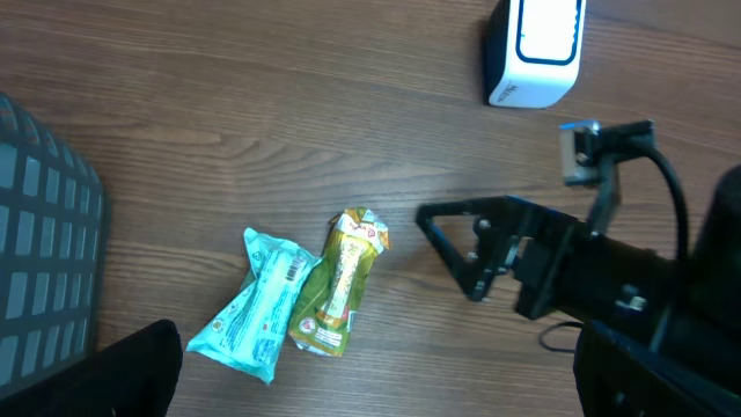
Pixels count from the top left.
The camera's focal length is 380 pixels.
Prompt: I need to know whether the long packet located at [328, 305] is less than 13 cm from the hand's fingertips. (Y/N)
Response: N

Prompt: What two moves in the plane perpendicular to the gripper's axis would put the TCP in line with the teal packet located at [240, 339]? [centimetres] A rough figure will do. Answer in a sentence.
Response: The alignment correction needed for the teal packet located at [240, 339] in the end effector's frame is 12 cm to the left and 18 cm down.

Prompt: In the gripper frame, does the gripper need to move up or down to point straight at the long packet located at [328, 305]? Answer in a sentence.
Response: In the tool frame, the vertical direction toward the long packet located at [328, 305] is down.

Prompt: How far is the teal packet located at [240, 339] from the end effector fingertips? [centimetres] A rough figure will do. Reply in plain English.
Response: Straight-line range from the fingertips to the teal packet located at [240, 339]: 28 cm.

